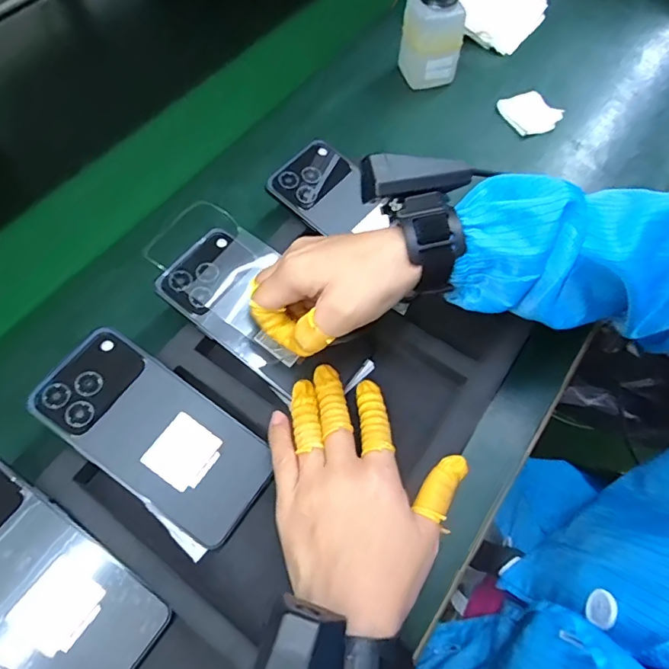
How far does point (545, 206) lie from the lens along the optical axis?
28.0 cm

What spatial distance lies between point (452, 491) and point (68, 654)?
0.787 ft

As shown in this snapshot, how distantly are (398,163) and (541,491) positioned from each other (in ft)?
1.24

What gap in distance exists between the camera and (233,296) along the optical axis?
376mm

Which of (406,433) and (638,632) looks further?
(406,433)

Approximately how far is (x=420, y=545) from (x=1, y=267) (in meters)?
0.50

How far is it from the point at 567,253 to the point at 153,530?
0.31m

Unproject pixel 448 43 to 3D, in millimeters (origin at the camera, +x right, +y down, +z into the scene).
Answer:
(118, -303, 510)

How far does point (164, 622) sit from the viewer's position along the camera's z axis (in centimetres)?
29.4

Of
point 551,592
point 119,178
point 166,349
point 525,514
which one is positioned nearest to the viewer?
point 551,592

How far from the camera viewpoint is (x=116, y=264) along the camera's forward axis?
441 millimetres

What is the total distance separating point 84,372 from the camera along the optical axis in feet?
1.09

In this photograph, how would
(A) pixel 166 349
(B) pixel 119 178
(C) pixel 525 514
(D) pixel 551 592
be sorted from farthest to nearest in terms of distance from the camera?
1. (B) pixel 119 178
2. (C) pixel 525 514
3. (A) pixel 166 349
4. (D) pixel 551 592

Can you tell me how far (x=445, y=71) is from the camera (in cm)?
53.5

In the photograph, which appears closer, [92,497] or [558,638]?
[558,638]

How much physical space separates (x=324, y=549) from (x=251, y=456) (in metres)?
0.10

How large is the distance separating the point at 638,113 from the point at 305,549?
559 mm

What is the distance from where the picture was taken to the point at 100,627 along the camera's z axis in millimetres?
286

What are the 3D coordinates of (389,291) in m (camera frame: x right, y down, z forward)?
(0.033, -0.026, 0.292)

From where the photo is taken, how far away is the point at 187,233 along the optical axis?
0.38 m

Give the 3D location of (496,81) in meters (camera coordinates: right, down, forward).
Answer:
(0.181, -0.284, 0.550)

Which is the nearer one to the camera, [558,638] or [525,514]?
[558,638]

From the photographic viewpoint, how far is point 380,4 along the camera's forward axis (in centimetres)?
60.1
